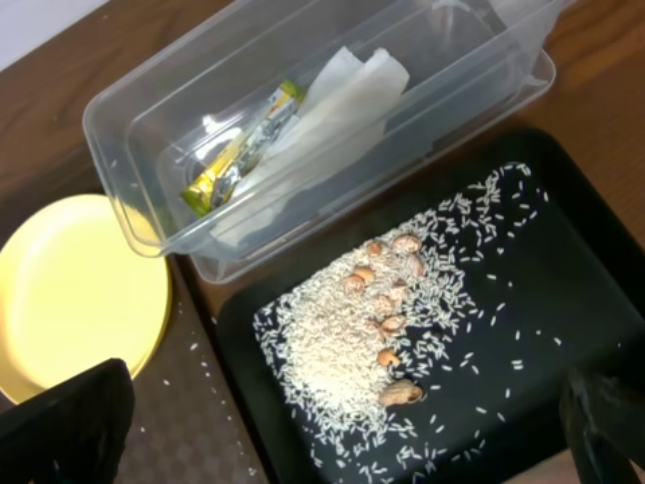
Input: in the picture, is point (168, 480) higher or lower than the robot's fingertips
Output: Point (168, 480) is lower in the picture.
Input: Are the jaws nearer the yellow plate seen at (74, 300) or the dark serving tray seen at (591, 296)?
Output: I'd say the dark serving tray.
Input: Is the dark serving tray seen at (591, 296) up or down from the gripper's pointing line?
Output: Go down.
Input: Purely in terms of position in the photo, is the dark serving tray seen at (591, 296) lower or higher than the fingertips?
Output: The dark serving tray seen at (591, 296) is higher in the photo.
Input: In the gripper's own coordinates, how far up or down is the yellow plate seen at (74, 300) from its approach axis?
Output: You'd move 5.4 inches down.
